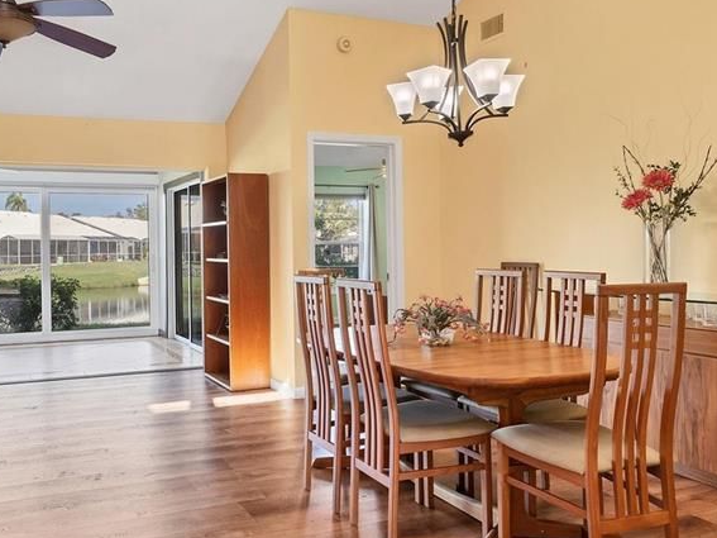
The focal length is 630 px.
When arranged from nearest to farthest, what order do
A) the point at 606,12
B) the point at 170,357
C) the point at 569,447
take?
the point at 569,447, the point at 606,12, the point at 170,357

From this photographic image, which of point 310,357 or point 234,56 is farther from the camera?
point 234,56

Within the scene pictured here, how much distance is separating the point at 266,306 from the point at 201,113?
83.2 inches

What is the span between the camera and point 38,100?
212 inches

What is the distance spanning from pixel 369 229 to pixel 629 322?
5704 millimetres

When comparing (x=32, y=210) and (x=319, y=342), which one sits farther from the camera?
(x=32, y=210)

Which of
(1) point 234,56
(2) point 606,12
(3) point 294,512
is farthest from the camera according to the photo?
(1) point 234,56

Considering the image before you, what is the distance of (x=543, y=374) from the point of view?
2609mm

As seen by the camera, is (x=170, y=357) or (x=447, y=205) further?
(x=170, y=357)

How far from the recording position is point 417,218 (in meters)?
5.97

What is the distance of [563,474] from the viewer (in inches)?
98.0

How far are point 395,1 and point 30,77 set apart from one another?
3223 millimetres

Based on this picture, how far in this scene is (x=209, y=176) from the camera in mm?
6431

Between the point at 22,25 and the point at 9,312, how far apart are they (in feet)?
20.1

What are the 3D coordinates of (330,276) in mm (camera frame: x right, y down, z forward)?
(-154, 36, 3197)

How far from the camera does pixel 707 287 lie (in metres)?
4.16

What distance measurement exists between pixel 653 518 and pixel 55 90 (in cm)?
534

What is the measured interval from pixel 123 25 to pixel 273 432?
11.3 ft

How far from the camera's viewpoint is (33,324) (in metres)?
8.24

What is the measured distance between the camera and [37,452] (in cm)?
372

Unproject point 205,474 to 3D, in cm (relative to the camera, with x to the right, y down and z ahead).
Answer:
(-87, 115, 350)

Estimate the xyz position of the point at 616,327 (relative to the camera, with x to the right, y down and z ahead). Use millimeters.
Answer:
(1508, 344, 4172)

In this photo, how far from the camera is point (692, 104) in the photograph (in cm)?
422
